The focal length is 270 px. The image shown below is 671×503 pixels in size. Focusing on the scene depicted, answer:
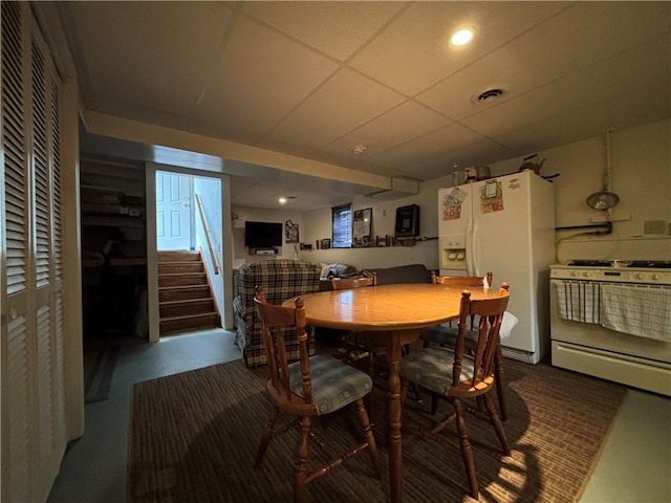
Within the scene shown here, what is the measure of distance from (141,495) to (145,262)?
3002 millimetres

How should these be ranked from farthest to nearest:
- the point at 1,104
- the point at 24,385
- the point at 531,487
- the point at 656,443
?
the point at 656,443 > the point at 531,487 > the point at 24,385 > the point at 1,104

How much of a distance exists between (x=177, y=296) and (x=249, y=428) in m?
3.18

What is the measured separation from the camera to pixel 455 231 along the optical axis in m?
3.08

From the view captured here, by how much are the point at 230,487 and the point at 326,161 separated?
3.06m

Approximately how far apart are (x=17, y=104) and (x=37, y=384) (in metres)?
1.10

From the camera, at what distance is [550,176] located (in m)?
2.98

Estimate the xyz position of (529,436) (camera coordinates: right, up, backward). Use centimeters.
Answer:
(111, -106, -156)

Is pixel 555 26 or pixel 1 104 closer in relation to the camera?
pixel 1 104

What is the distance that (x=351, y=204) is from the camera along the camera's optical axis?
5.51m

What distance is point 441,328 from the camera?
6.40 feet

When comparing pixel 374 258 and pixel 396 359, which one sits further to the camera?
pixel 374 258

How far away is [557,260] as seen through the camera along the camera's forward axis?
116 inches

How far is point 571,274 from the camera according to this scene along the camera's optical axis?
237 centimetres

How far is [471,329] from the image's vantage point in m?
1.92

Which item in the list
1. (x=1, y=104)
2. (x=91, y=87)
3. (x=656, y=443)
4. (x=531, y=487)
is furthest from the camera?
(x=91, y=87)

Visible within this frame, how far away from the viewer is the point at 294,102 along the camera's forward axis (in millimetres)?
2010

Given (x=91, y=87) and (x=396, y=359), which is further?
(x=91, y=87)

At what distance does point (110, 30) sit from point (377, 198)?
3985mm

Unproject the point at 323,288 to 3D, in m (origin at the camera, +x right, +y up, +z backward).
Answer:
(-0.14, -0.42, -3.10)

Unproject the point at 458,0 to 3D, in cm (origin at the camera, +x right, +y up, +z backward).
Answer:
(54, 111, -120)

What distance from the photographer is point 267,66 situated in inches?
63.8

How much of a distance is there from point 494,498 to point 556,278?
201 centimetres
